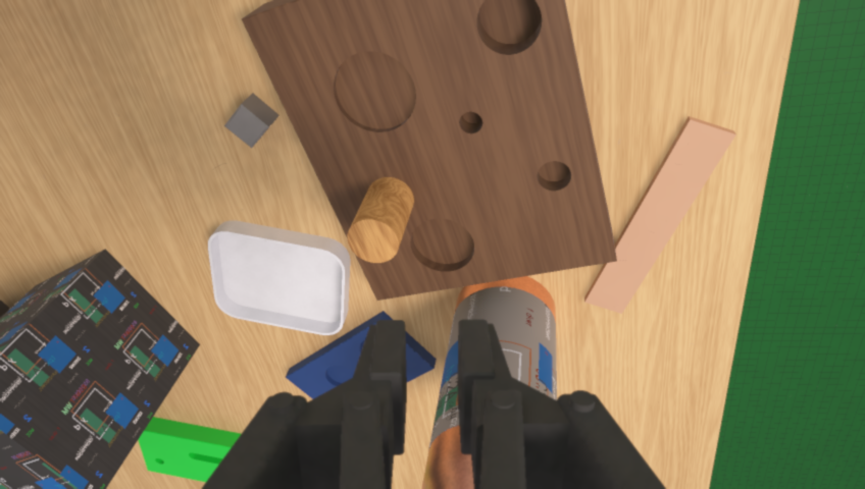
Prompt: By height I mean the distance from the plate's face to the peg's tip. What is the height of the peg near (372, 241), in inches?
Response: 1.6

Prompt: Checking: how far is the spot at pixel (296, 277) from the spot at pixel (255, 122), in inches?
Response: 4.6

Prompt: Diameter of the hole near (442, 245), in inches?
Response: 1.4

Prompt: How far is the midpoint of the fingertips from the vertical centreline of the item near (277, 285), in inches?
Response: 7.4

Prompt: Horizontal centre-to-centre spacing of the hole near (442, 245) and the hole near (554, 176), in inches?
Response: 2.8

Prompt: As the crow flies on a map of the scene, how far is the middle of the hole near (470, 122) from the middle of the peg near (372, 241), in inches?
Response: 2.4

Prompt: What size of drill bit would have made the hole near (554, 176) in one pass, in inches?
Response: 0.6

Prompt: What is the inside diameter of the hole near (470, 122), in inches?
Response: 0.4

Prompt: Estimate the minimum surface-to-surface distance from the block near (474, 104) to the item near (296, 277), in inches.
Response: 0.8

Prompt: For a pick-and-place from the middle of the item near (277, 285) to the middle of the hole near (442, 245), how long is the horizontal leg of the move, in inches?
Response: 4.8

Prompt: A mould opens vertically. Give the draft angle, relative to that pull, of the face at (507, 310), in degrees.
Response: 0

